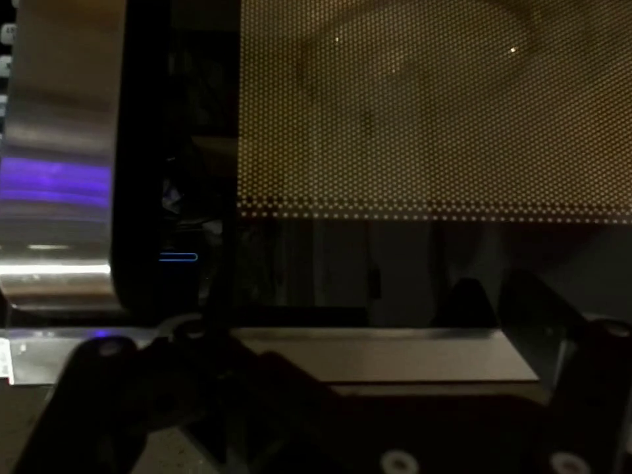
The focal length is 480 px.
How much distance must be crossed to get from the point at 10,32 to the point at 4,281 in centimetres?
13.6

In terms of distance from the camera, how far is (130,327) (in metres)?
0.155

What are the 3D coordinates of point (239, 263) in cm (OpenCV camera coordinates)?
(-2.8, 1.0, 17.5)

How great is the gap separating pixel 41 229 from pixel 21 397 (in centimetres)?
49.1

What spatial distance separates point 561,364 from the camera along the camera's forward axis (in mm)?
130

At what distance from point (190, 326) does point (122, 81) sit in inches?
2.62

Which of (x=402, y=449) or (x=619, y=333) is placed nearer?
(x=402, y=449)

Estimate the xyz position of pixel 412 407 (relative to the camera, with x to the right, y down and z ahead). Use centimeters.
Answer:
(1.8, 3.3, 9.4)

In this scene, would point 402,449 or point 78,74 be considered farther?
point 78,74

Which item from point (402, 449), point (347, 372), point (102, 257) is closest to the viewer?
point (402, 449)

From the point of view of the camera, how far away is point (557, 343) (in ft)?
0.436

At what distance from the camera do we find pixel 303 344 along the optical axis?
162 mm

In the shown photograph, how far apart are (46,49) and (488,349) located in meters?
0.163

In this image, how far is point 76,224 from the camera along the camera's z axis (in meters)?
0.113

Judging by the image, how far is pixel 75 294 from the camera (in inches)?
4.65

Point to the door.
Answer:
(450, 99)

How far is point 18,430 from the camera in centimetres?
49.2

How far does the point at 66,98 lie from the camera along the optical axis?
4.69 inches
